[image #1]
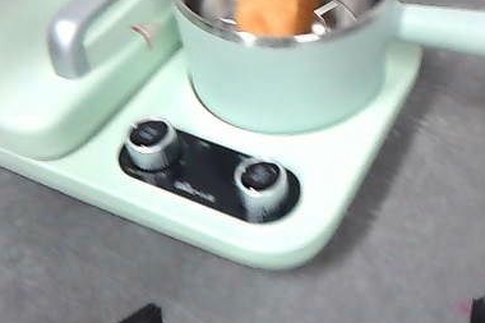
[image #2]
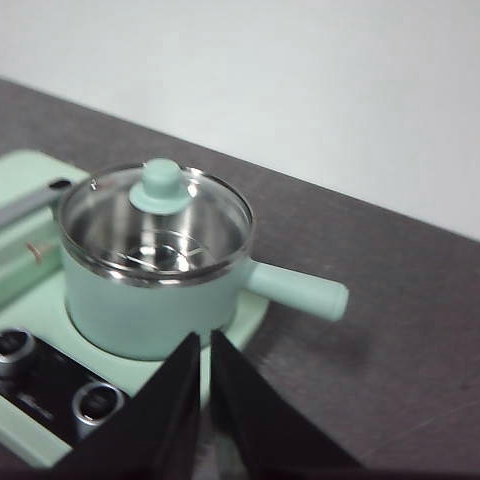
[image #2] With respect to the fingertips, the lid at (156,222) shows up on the left side of the frame.
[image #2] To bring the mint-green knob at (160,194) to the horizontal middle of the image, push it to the right.
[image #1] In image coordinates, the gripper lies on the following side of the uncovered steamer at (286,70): right.
